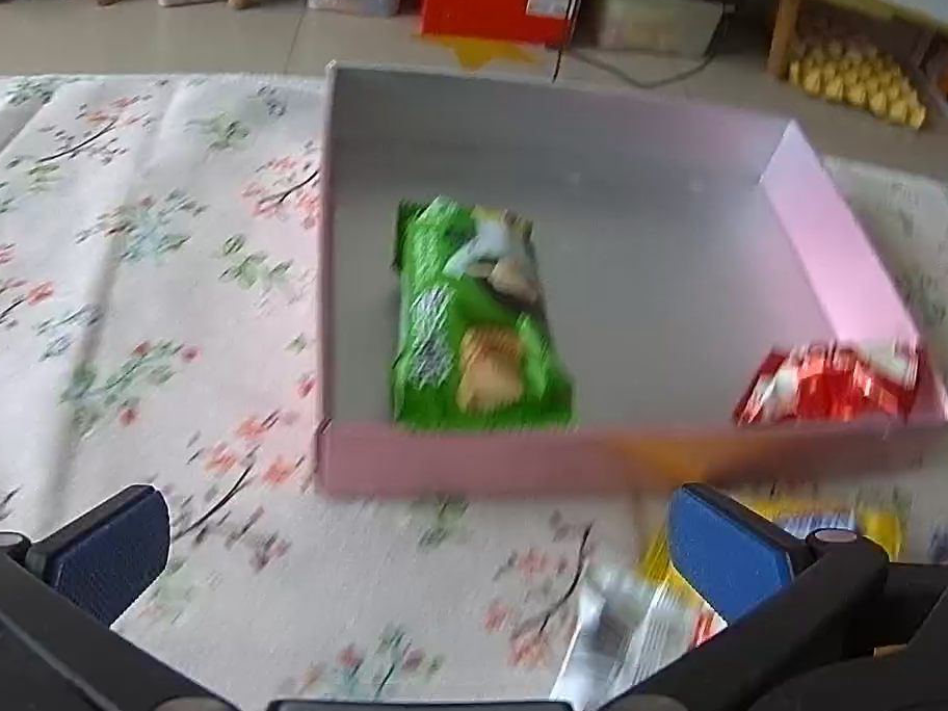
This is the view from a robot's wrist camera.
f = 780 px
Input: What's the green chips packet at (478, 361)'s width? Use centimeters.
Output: Maybe 4.7 cm.
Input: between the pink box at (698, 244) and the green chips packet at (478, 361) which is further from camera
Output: The pink box, I'd say.
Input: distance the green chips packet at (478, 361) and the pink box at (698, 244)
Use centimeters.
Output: 18.6 cm or so.
